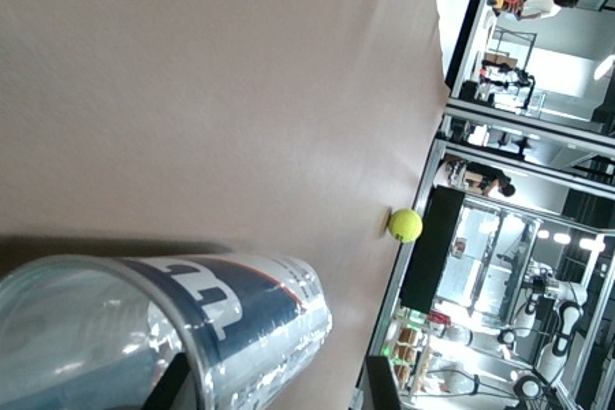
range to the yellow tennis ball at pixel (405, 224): 104 cm
